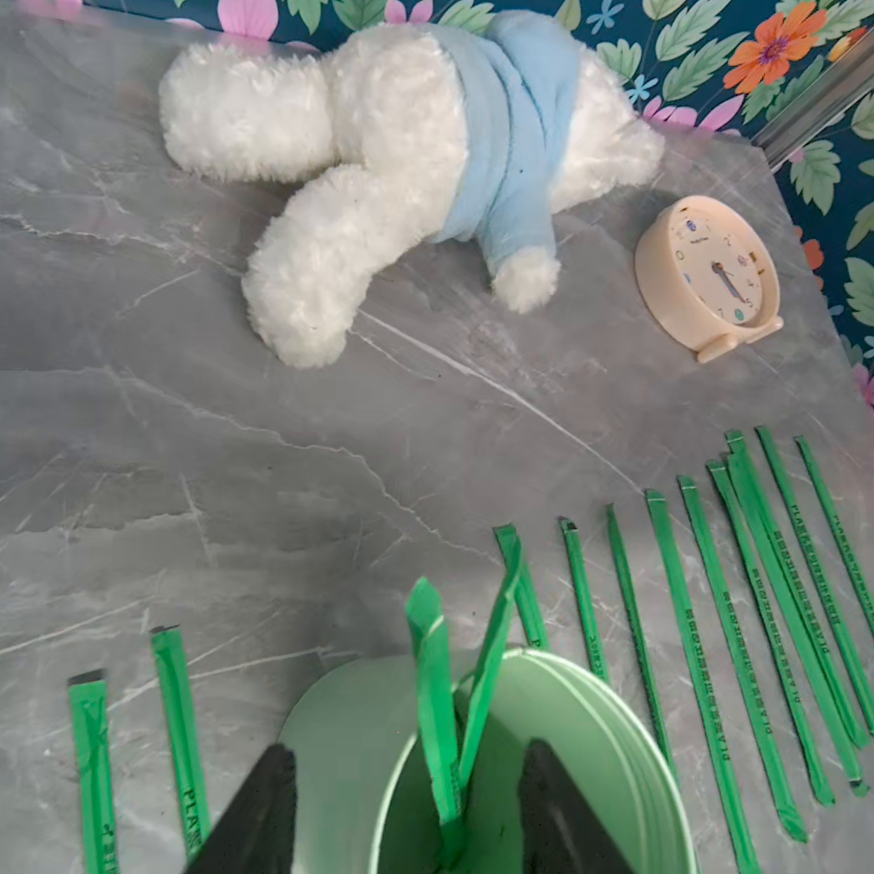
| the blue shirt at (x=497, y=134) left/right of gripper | right |
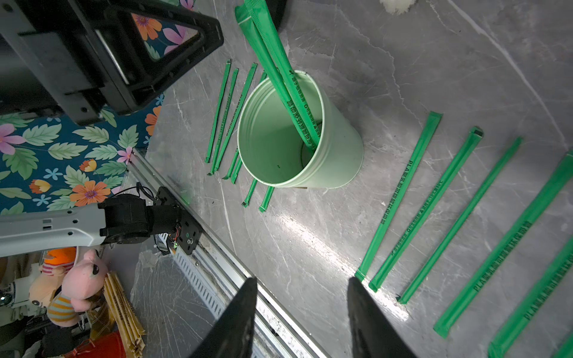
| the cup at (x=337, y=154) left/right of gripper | right |
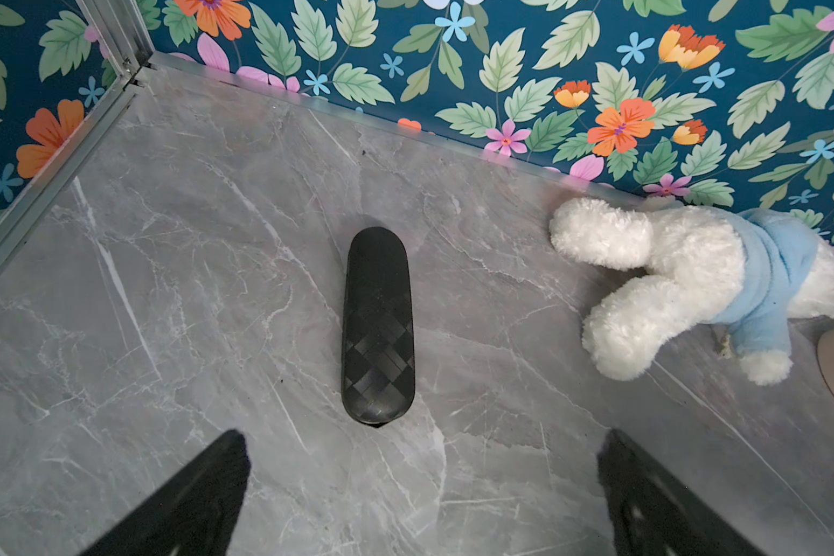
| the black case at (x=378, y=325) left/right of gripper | left |
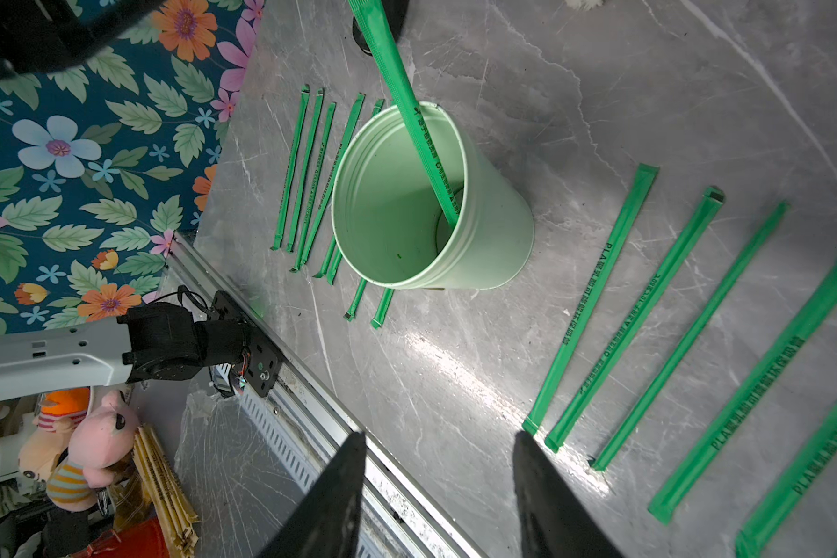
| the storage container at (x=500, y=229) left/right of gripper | right |
